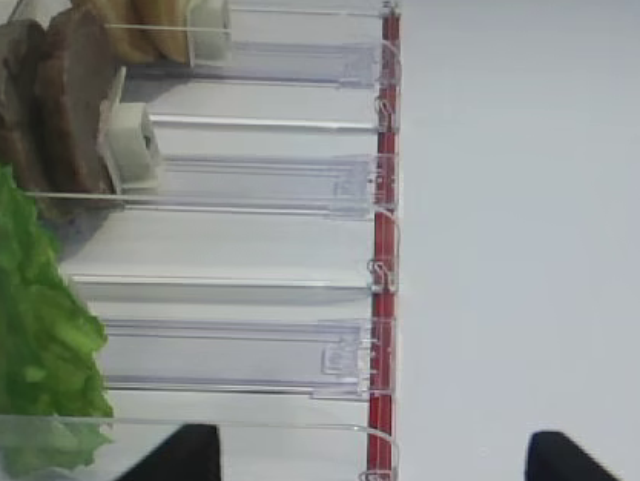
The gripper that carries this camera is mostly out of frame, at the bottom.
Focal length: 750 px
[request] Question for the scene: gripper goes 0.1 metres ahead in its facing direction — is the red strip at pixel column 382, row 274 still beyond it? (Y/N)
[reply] Y
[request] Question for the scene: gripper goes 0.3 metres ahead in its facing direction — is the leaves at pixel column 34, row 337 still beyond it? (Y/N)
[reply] N
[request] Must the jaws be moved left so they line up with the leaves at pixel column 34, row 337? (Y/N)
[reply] Y
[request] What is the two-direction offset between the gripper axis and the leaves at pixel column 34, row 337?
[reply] left 0.118 metres; down 0.035 metres
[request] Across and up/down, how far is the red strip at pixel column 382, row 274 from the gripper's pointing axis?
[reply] right 0.002 metres; down 0.050 metres
